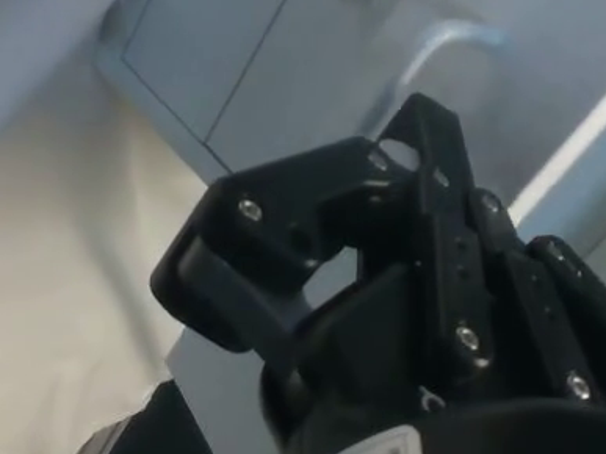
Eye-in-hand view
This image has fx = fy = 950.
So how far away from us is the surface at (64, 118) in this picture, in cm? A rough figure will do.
That's 60 centimeters.
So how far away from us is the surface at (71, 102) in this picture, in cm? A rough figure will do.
That's 59 centimeters.
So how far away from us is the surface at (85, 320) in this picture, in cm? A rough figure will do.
That's 82 centimeters.
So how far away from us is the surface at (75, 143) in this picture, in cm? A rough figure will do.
That's 62 centimeters.
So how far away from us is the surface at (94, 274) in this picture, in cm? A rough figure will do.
That's 77 centimeters.
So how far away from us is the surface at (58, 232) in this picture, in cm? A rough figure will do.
That's 69 centimeters.
